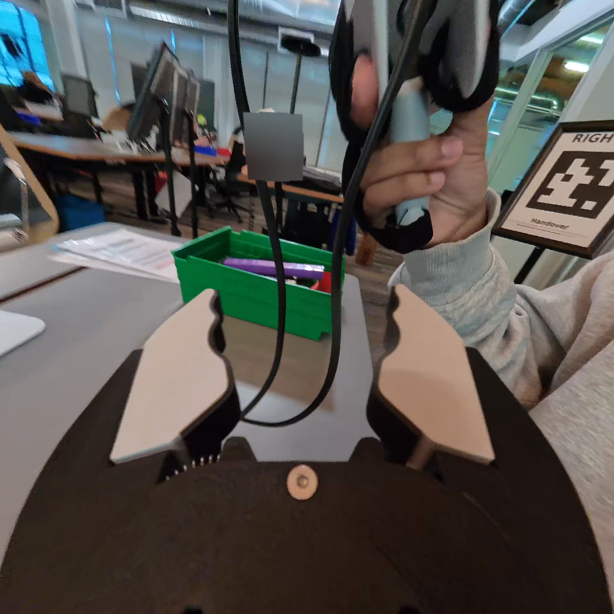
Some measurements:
- the green bin located at (259, 299) range from camera: 0.4 metres.
- the spot at (106, 0) range from camera: 4.8 metres.
- the spot at (40, 89) range from camera: 3.7 metres.
- the spot at (536, 100) range from camera: 3.3 metres.
- the spot at (57, 332) range from camera: 0.4 metres.
- the spot at (222, 151) range from camera: 4.5 metres.
